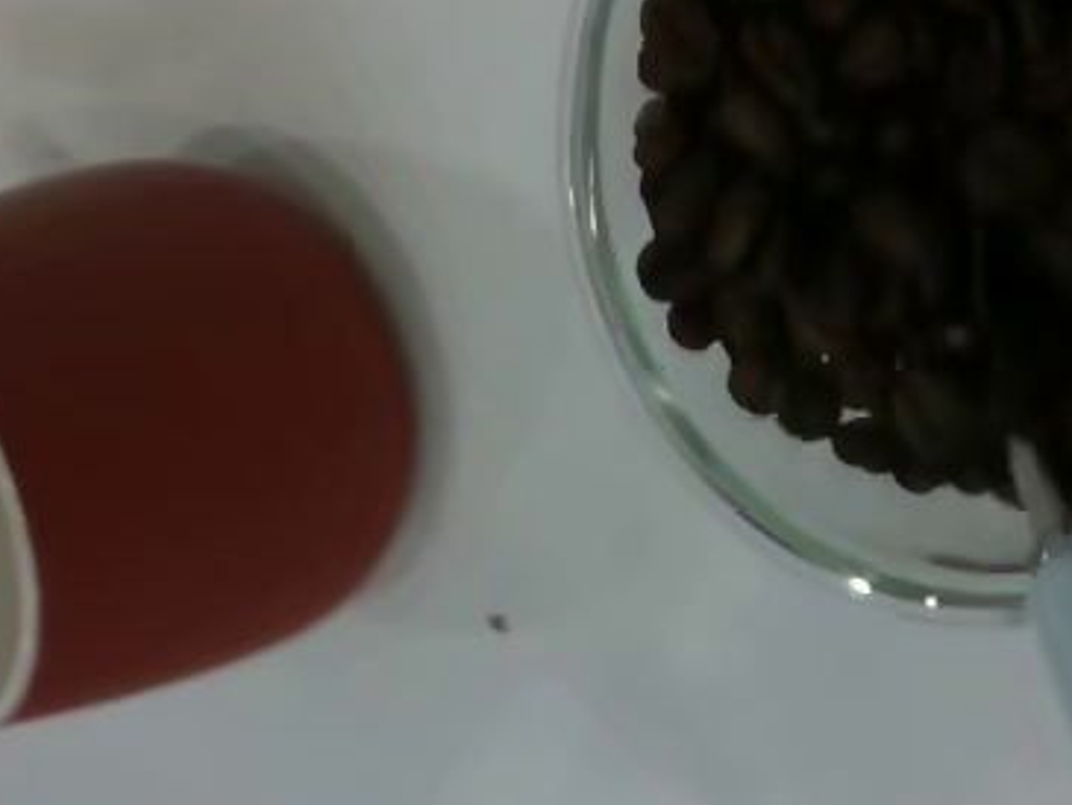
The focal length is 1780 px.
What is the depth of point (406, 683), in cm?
36.4
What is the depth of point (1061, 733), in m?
0.269
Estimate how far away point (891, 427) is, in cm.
18.0
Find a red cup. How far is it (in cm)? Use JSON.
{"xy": [92, 418], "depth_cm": 27.8}
